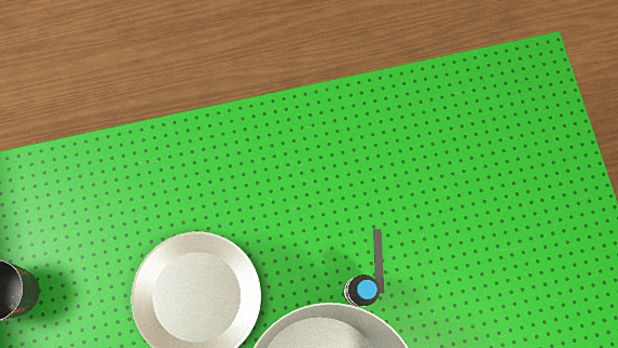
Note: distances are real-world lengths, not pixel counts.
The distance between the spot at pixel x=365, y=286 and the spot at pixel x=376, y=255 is 12.9 cm.
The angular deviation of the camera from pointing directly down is 13°.
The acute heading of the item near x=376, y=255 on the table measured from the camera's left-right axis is 89°.
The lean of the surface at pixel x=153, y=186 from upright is 90°.
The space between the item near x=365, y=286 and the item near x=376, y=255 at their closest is 0.6 cm.
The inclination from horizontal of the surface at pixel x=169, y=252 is 21°.
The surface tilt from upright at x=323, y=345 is 90°.
